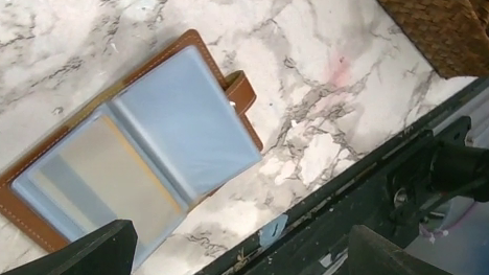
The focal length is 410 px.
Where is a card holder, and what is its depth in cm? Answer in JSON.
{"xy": [97, 116], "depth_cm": 23.7}
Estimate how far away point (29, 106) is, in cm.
22.3
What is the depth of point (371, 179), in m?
0.453
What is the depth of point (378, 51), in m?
0.416
